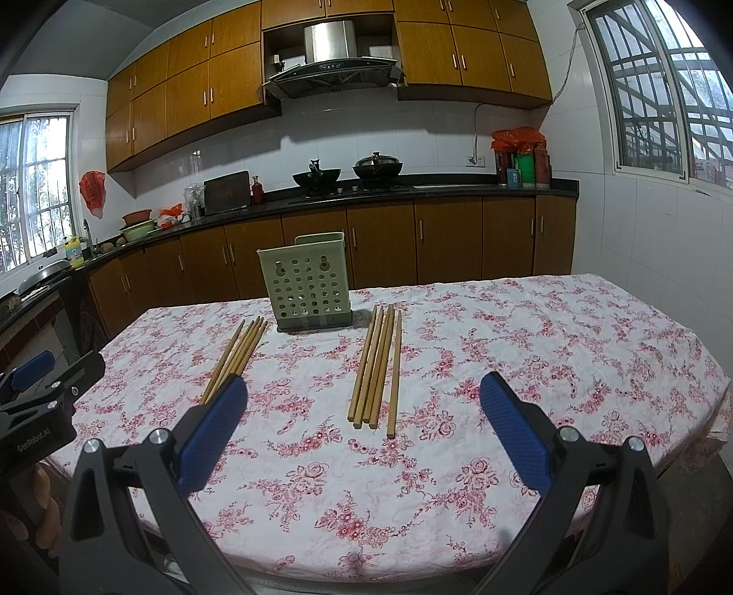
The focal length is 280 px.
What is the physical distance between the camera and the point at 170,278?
5.469ft

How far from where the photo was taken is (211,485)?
192 millimetres

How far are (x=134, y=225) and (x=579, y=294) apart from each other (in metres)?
2.81

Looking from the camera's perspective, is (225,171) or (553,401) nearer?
(553,401)

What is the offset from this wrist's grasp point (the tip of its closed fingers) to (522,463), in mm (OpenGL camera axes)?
(52, -19, 58)

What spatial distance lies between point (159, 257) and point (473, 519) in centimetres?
216.9

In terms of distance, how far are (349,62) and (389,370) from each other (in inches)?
69.47

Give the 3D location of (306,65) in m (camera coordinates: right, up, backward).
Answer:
(-0.349, 1.411, -1.238)

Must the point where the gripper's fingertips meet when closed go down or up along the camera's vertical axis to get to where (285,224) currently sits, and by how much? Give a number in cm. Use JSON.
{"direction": "up", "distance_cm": 46.2}

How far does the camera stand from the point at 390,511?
17.5cm

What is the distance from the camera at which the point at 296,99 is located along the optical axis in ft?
5.62

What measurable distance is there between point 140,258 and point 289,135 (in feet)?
4.74

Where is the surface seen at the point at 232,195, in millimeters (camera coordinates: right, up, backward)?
(-1041, 815, -1935)

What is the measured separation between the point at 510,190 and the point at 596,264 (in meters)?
0.76

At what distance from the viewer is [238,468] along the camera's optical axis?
0.706 ft

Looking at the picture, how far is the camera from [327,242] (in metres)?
0.40

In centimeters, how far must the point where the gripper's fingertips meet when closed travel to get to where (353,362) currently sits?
24.6

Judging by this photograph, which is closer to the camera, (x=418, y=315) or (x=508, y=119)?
(x=418, y=315)

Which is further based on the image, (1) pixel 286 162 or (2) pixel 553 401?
(1) pixel 286 162

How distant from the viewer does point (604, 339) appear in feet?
1.05

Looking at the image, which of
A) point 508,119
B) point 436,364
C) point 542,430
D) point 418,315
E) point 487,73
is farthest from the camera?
point 508,119

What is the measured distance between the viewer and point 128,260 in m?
1.42

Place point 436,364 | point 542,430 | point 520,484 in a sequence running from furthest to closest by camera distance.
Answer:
point 436,364
point 520,484
point 542,430

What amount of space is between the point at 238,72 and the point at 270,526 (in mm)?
2189

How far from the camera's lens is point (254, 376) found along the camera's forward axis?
13.85 inches

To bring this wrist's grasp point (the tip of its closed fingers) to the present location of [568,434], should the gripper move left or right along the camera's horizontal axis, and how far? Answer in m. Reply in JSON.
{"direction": "right", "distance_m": 0.062}

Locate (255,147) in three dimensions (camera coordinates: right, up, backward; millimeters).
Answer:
(-847, 1183, -1851)
